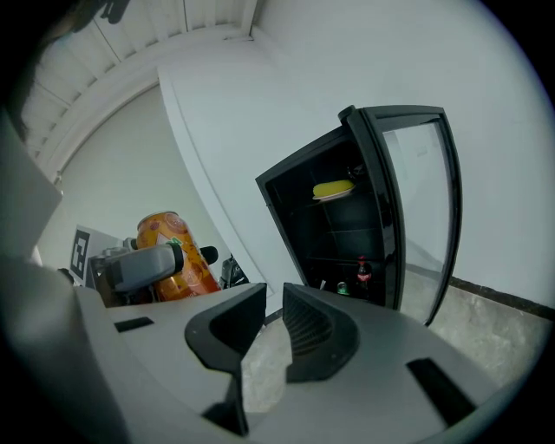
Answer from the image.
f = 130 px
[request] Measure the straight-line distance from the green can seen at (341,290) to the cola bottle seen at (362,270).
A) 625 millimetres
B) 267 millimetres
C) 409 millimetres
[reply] B) 267 millimetres
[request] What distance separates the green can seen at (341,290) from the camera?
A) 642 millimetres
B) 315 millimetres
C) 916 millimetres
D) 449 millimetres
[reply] A) 642 millimetres
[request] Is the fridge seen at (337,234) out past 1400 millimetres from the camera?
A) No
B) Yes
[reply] A) No
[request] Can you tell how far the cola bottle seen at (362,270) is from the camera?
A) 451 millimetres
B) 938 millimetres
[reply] A) 451 millimetres
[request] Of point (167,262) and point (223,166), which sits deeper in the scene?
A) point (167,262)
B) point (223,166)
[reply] B) point (223,166)
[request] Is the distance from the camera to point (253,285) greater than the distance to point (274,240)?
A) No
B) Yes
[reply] A) No
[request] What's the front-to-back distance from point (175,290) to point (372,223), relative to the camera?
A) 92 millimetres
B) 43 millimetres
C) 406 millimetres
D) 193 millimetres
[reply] C) 406 millimetres
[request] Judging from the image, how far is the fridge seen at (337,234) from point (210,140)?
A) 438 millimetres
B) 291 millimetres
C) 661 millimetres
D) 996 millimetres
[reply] D) 996 millimetres
